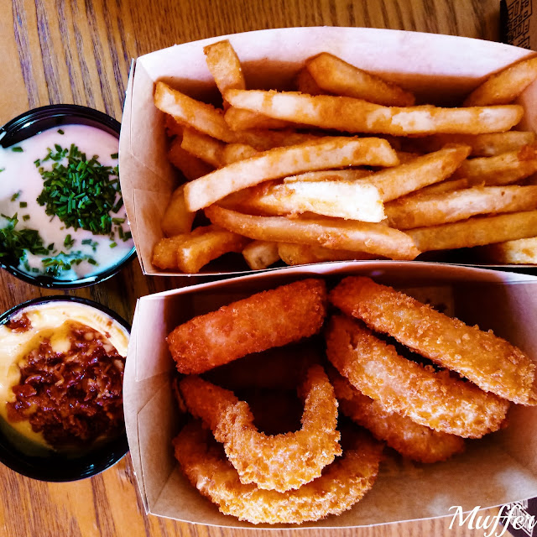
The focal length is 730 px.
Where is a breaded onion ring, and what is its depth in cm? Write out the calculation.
Position in the image: (273, 502)
Endpoints: (185, 475), (368, 488)
Span in pixels = √((368 − 185)² + (488 − 475)²) = 183 px
Physical span ≈ 6.8 cm
Depth = focal length × physical span / span in pixels = 730 × 6.8 / 183 = 27.1 cm
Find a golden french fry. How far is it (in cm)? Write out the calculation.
Position in the image: (374, 112)
Endpoints: (226, 97), (515, 122)
Span in pixels = √((515 − 226)² + (122 − 97)²) = 290 px
Physical span ≈ 10.7 cm
Depth = focal length × physical span / span in pixels = 730 × 10.7 / 290 = 26.9 cm
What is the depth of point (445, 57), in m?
0.282
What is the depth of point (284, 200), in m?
0.257
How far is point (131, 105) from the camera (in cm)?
26.4
